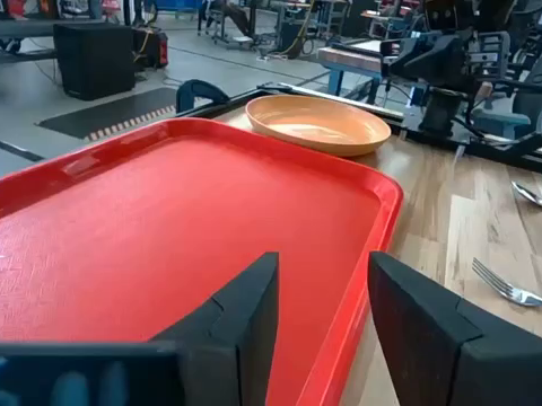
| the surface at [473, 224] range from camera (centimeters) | 43.1 |
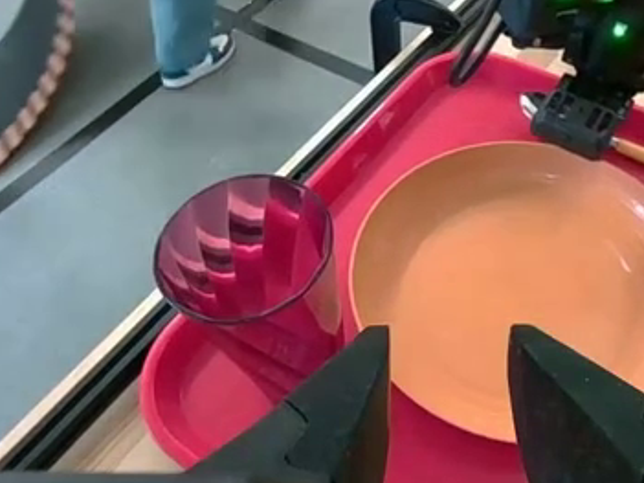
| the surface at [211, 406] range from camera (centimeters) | 42.2 |
